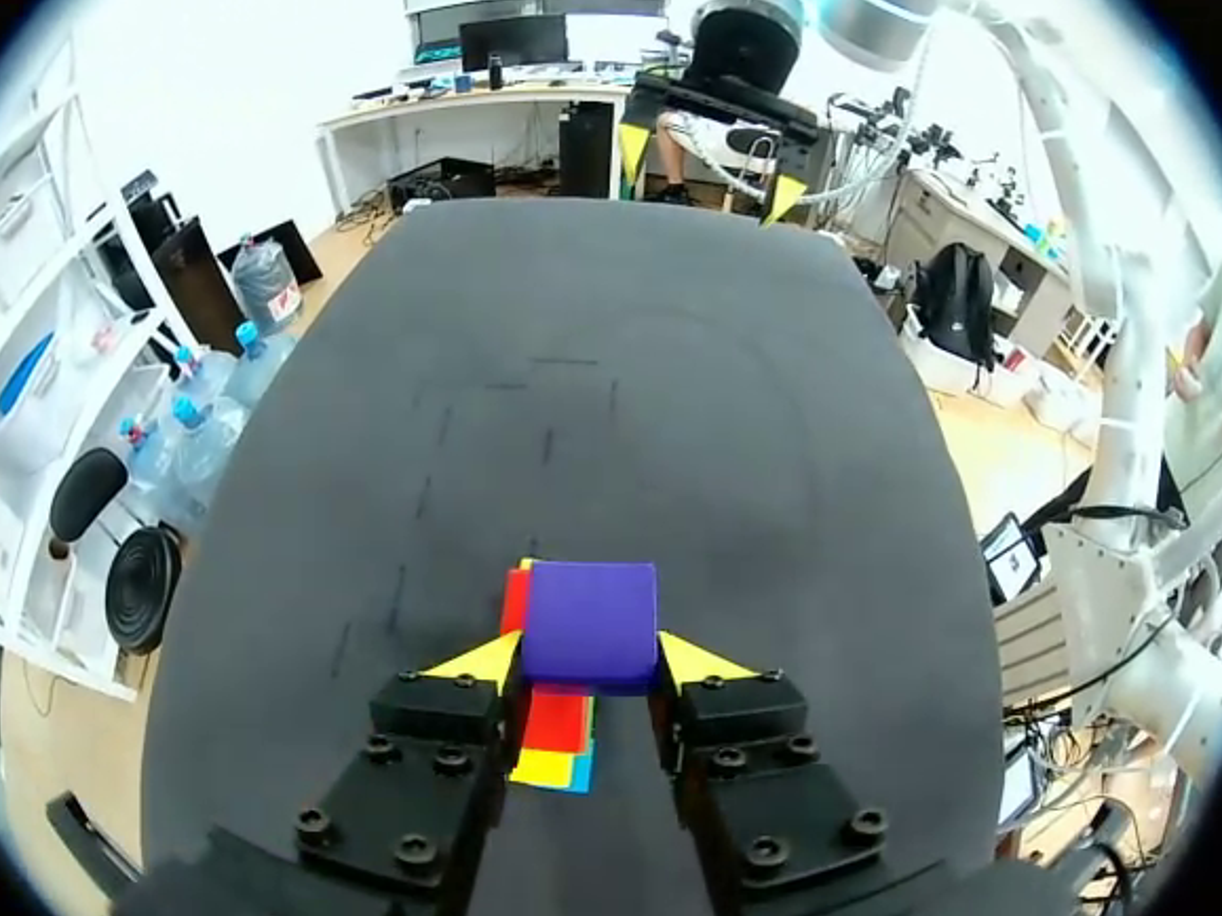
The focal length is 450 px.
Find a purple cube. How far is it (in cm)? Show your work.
Position in the image: (594, 608)
Endpoints: (524, 624), (655, 627)
Apparent size = √((655 - 524)² + (627 - 624)²) = 131 px
True size ≈ 3.0 cm
Distance from the camera = focal length × true size / apparent size = 450 × 3.0 / 131 = 10.3 cm
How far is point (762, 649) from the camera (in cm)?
24.5
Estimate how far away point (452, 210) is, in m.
0.566
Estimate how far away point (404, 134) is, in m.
2.253
